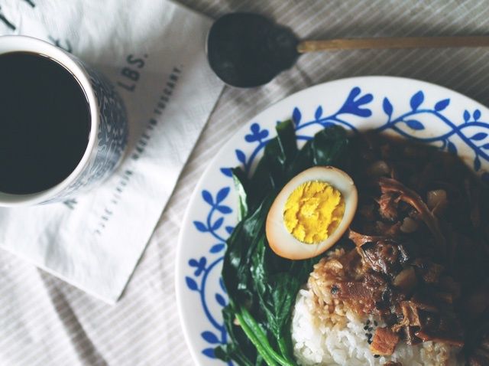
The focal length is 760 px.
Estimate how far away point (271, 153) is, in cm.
42.2
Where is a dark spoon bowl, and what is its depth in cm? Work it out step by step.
Location: (250, 49)
Edge pixels: (207, 47), (299, 53)
Span in pixels = √((299 - 207)² + (53 - 47)²) = 92 px
Actual span ≈ 5.2 cm
Depth = focal length · actual span / span in pixels = 760 · 5.2 / 92 = 43.0 cm
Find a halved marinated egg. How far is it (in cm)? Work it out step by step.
Location: (311, 213)
Edge pixels: (275, 252), (347, 174)
Span in pixels = √((347 - 275)² + (252 - 174)²) = 106 px
Actual span ≈ 5.6 cm
Depth = focal length · actual span / span in pixels = 760 · 5.6 / 106 = 40.2 cm
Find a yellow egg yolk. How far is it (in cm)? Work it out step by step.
Location: (313, 211)
Edge pixels: (294, 236), (332, 187)
Span in pixels = √((332 - 294)² + (236 - 187)²) = 62 px
Actual span ≈ 3.3 cm
Depth = focal length · actual span / span in pixels = 760 · 3.3 / 62 = 40.5 cm
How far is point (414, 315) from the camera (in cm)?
38.0
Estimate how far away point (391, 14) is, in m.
0.435
